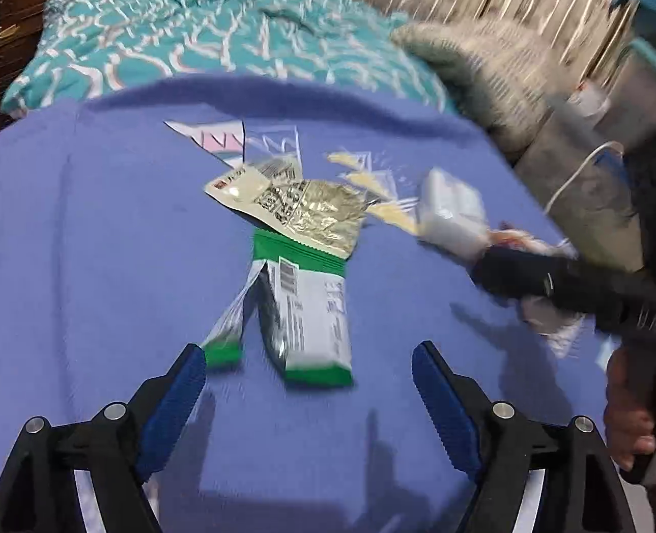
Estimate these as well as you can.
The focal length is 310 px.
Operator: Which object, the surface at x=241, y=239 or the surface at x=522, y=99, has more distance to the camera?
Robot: the surface at x=522, y=99
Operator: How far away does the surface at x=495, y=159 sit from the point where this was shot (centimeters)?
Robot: approximately 49 cm
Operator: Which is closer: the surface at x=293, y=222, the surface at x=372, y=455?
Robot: the surface at x=372, y=455
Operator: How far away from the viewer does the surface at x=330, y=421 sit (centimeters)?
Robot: approximately 15 cm
